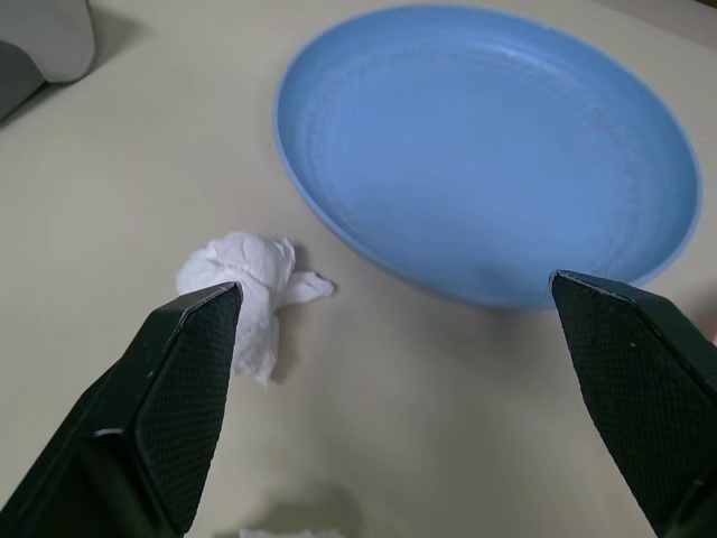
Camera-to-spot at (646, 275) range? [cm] 17.0 cm
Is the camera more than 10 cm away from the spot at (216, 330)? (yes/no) No
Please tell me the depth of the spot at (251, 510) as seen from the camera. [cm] 12.7 cm
